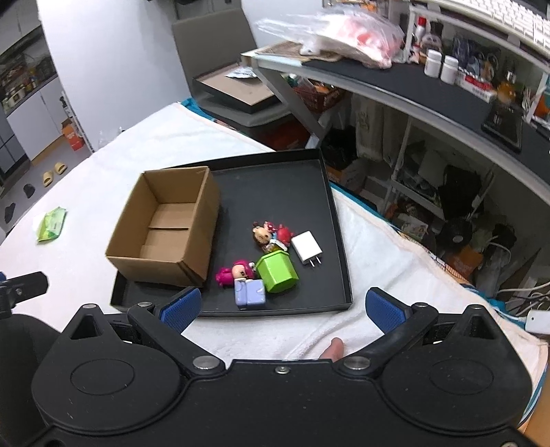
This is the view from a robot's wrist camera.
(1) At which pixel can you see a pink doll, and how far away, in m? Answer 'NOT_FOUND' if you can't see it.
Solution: (x=237, y=273), 0.385m
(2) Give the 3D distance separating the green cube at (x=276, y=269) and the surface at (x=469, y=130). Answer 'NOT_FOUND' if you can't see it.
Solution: 0.350m
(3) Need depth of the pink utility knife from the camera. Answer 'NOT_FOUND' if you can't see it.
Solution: NOT_FOUND
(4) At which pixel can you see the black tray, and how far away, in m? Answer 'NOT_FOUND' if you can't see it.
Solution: (x=338, y=237), 0.431m
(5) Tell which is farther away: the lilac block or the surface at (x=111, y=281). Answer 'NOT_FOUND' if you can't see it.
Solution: the surface at (x=111, y=281)
